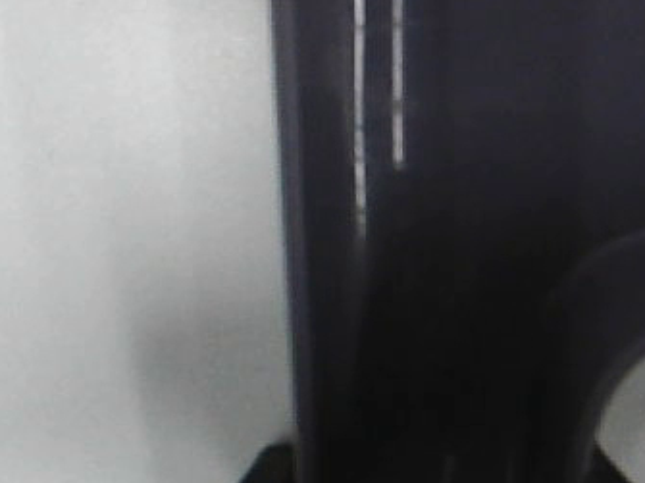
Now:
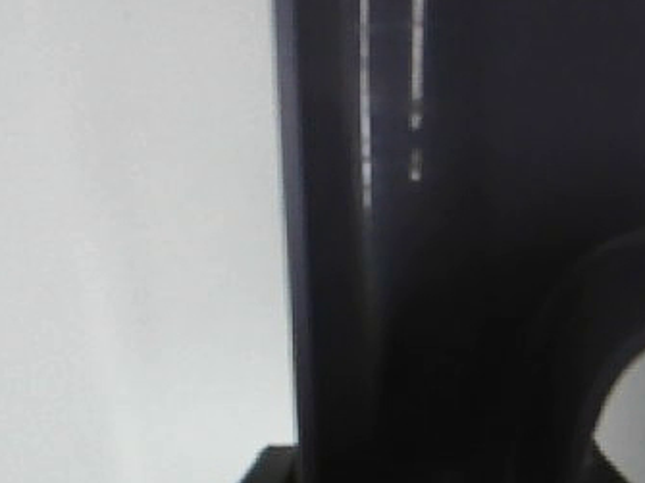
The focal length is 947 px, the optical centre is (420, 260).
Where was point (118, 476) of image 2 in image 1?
out of view
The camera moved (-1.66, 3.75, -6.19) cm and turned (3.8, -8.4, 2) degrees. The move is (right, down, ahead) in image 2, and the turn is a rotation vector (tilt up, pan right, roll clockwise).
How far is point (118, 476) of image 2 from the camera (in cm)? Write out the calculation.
In image 1: out of view, so can't triangulate
Depth ≈ 20.2 cm
